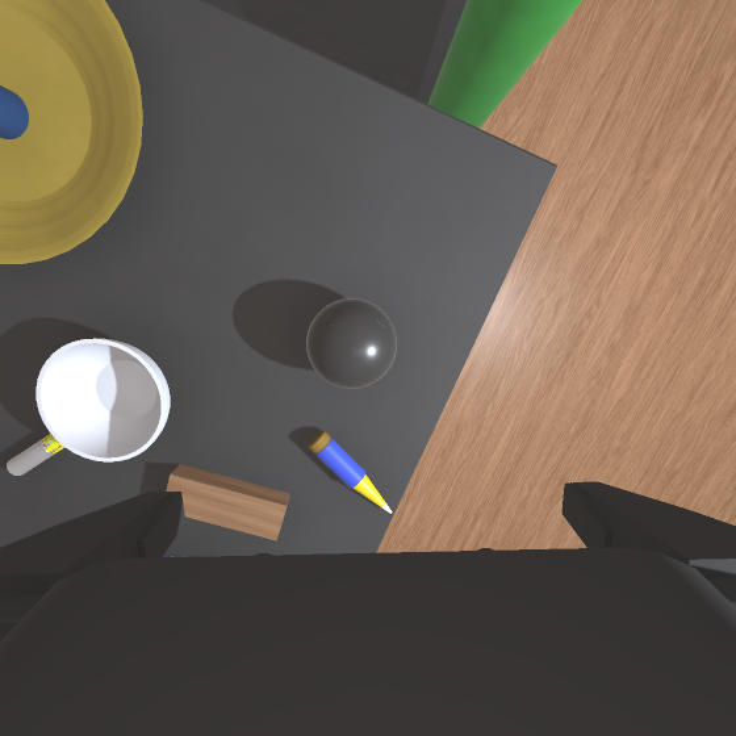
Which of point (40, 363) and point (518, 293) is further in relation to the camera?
point (518, 293)

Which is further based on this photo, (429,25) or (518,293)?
(518,293)

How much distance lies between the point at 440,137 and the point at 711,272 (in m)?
1.170

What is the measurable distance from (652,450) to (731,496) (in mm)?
280

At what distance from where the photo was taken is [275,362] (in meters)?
0.334

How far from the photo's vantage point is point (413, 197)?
1.019 feet

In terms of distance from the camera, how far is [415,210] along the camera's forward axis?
31.2 cm

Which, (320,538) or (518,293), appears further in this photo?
(518,293)

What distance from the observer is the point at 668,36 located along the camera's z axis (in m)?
1.019

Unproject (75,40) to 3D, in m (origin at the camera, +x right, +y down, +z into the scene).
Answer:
(-0.184, -0.206, 0.281)

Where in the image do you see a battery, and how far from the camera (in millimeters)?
(34, 455), 333 millimeters

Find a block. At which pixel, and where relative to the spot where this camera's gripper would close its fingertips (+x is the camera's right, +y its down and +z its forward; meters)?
(229, 501), offset (-0.106, 0.065, 0.218)

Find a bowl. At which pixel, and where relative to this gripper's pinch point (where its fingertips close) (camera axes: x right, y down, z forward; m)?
(103, 398), offset (-0.200, -0.012, 0.216)

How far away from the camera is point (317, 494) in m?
0.357

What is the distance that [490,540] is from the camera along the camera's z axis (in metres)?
1.286

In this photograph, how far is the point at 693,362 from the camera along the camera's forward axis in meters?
1.180

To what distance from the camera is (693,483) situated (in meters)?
1.253

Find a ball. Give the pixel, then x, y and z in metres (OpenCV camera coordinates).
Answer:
[351,343], at (-0.010, -0.015, 0.271)

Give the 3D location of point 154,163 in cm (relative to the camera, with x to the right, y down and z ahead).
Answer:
(-14.6, -13.9, 30.5)

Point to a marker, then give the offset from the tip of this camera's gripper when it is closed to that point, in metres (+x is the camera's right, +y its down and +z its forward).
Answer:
(345, 467), offset (-0.019, 0.039, 0.216)

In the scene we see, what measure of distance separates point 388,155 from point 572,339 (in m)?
1.007

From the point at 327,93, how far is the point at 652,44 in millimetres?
1140
